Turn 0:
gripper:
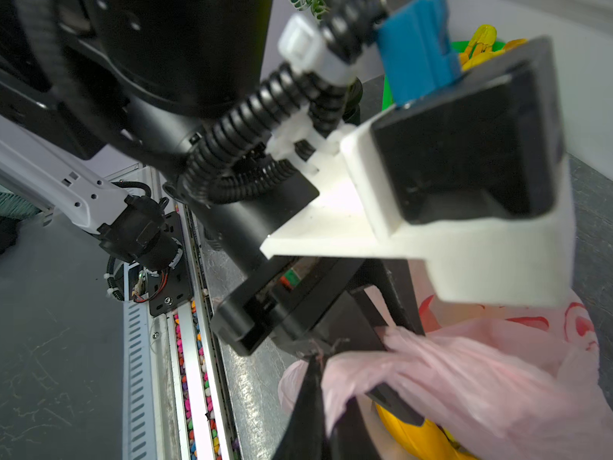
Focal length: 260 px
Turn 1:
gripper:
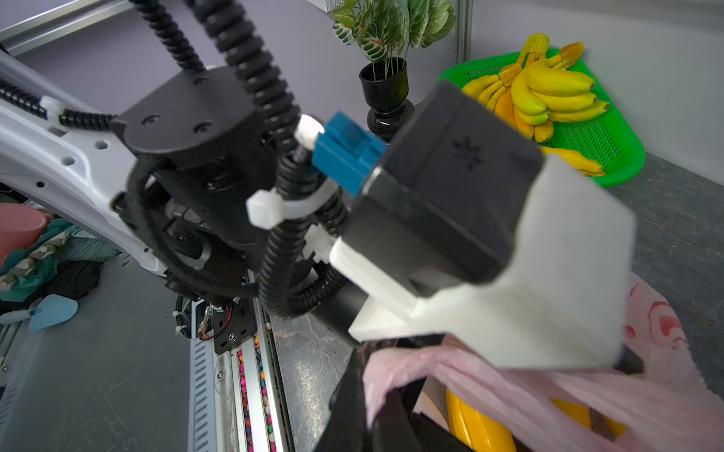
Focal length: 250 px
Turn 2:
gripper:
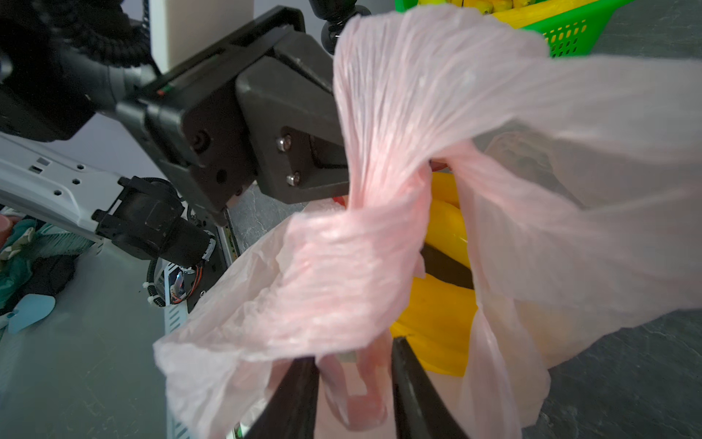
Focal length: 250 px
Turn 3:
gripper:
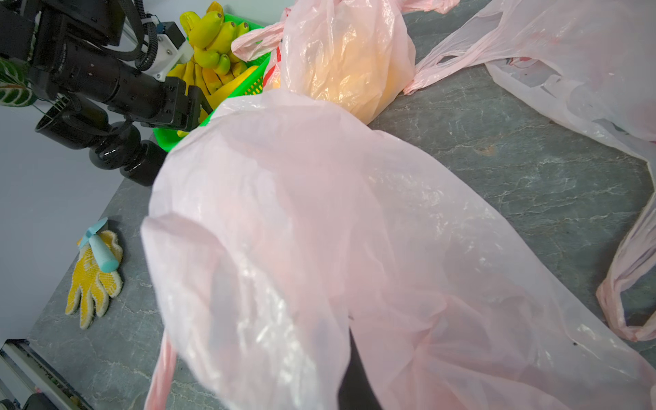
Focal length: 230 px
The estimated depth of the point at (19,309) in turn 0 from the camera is 51 centimetres.
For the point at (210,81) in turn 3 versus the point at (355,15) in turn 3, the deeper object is the point at (210,81) in turn 3.
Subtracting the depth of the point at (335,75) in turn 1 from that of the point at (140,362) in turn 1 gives -15 centimetres.
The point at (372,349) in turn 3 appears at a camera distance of 15 centimetres.
